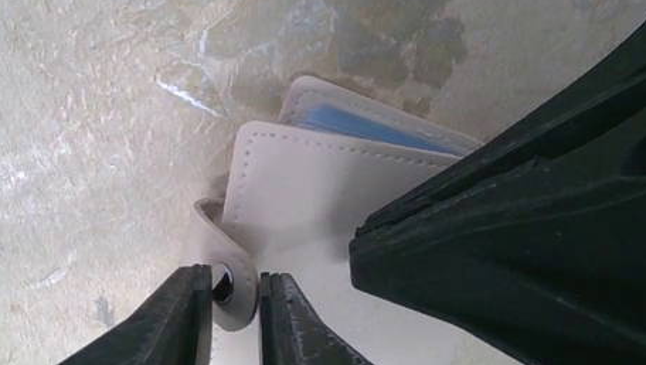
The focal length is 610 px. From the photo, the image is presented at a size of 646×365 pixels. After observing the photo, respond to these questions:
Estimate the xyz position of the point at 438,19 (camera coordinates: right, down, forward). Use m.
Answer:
(0.032, -0.047, 0.177)

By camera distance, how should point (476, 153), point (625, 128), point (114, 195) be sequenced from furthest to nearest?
point (114, 195), point (476, 153), point (625, 128)

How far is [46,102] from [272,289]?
3.78 inches

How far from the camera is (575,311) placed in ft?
0.420

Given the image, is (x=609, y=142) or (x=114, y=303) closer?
(x=609, y=142)

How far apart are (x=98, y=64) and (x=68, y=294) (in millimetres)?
74

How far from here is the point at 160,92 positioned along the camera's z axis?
0.174 metres

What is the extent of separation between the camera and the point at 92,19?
16.7 centimetres

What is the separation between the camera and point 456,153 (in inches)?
6.90

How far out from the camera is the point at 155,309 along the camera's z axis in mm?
108

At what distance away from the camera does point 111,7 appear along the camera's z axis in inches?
6.55

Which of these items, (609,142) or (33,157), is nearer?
(609,142)

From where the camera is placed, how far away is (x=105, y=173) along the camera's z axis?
17.9 centimetres

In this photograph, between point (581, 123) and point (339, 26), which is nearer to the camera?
point (581, 123)

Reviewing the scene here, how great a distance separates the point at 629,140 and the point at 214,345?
0.385 feet

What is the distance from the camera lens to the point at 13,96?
0.557 ft

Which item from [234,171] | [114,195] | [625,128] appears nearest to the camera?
[625,128]

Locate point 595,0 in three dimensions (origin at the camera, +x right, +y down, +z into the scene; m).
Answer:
(0.077, -0.052, 0.181)

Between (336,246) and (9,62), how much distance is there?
0.350ft

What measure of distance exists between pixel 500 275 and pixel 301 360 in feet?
0.197

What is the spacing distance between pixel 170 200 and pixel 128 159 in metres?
0.018

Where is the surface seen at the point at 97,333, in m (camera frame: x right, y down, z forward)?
(-0.074, 0.049, 0.193)

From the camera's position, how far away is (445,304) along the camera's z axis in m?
0.144
